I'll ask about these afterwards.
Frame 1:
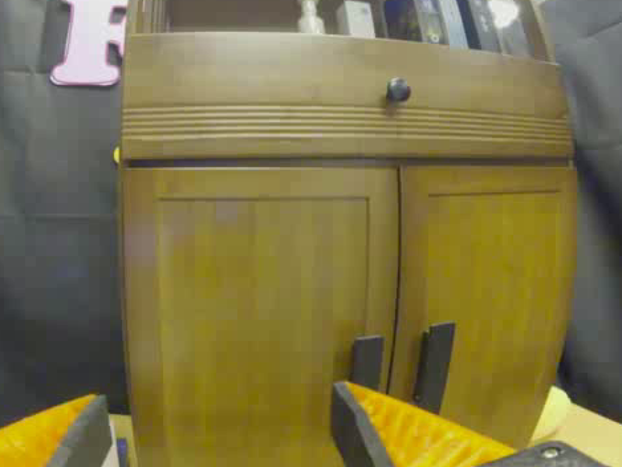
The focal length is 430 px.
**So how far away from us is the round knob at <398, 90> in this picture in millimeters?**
429

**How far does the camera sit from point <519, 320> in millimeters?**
516

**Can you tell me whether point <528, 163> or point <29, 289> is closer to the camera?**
point <528, 163>

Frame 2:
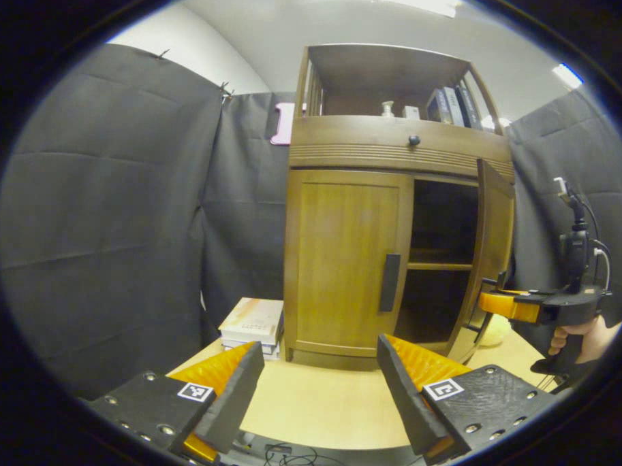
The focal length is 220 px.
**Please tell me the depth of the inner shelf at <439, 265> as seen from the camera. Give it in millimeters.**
471

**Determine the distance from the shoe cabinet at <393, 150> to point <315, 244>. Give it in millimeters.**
313

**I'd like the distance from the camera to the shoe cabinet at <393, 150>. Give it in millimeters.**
442

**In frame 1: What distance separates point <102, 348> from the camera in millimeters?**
846

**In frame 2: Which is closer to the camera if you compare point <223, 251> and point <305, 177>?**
point <305, 177>

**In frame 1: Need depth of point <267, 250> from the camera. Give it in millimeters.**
426

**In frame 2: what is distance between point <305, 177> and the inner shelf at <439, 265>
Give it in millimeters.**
413

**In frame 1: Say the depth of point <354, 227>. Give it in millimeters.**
446

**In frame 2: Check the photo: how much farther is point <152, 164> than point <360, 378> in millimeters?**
205

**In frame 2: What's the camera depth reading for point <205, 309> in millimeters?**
1099

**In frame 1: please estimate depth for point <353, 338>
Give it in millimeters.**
460

